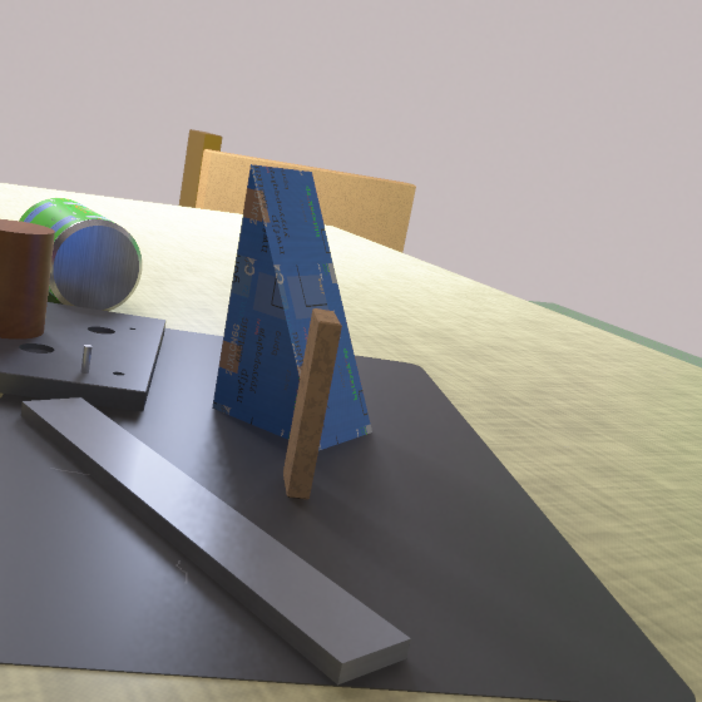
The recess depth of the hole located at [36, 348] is 3 mm.
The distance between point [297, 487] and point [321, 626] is 122 mm.
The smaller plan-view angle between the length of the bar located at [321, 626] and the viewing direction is 45 deg.
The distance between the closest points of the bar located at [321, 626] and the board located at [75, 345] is 13 mm.
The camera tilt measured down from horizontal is 13 deg.
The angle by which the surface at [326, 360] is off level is 90 deg.
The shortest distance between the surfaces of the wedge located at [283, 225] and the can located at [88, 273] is 185 mm.
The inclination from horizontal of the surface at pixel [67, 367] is 0 deg.
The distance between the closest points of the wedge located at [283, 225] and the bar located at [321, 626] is 79 mm.
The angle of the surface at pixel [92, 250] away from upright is 0 deg.
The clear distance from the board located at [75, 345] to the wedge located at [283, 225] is 38 mm.
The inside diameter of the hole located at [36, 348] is 20 mm.
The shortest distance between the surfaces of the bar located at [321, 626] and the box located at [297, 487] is 43 mm.
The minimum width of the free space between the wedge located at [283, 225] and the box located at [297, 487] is 40 mm.
